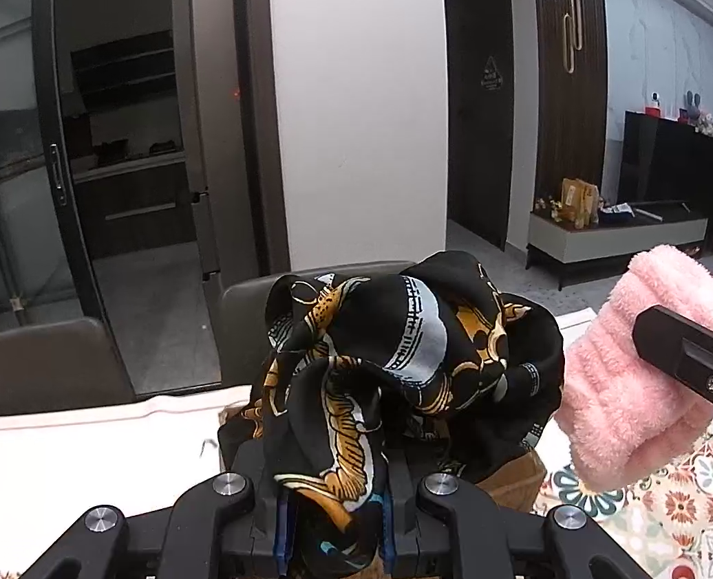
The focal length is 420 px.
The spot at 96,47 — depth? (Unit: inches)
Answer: About 95.9 in
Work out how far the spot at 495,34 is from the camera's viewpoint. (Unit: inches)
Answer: About 98.2 in
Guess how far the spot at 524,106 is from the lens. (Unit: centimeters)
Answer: About 244.8 cm
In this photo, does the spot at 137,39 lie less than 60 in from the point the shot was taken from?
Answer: No
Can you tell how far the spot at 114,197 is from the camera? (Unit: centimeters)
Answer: About 283.2 cm
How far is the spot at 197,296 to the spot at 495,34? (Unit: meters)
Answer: About 2.706 m
